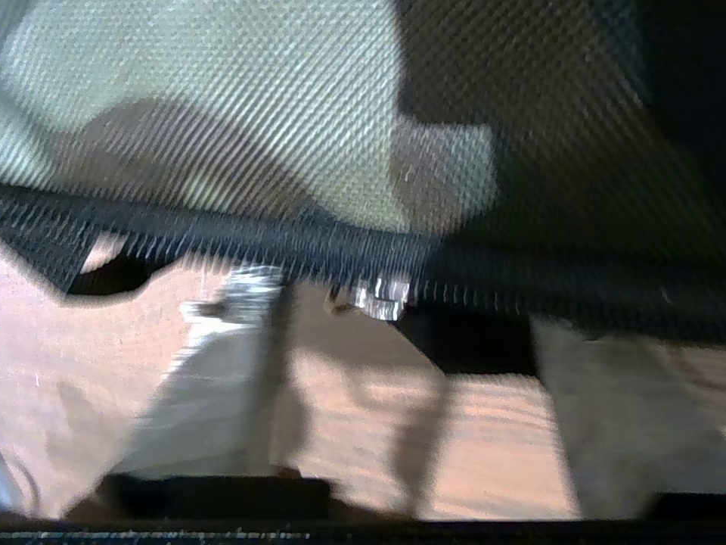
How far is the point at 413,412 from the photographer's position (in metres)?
0.314

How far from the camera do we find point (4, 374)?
1.426ft

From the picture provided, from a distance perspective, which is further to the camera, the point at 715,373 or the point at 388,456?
the point at 388,456

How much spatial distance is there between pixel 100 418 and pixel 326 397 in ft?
0.727

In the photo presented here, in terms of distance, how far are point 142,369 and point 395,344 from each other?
209 mm

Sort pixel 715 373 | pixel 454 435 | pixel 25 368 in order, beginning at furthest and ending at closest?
1. pixel 25 368
2. pixel 454 435
3. pixel 715 373

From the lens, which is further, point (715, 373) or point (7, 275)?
point (7, 275)

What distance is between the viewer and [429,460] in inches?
12.79

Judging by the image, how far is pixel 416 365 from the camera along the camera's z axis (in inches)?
11.75

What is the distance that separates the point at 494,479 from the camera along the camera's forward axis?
31.4 cm

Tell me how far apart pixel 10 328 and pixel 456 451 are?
1.227ft

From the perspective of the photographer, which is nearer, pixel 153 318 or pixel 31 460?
pixel 153 318

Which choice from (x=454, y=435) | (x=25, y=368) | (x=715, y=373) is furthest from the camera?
(x=25, y=368)

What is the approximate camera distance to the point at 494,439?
30.3cm

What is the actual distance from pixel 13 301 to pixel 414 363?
32.9 centimetres

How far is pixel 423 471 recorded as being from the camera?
33.0cm

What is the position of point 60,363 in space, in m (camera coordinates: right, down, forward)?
(-0.253, 0.076, 0.405)

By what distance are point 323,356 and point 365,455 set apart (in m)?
0.081

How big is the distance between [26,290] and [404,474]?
1.064 ft

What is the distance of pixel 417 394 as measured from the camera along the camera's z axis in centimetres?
30.7

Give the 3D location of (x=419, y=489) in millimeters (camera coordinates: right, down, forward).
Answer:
(39, 151, 337)

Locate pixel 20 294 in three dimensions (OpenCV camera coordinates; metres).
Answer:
(-0.274, 0.018, 0.387)

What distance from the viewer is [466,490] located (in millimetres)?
325
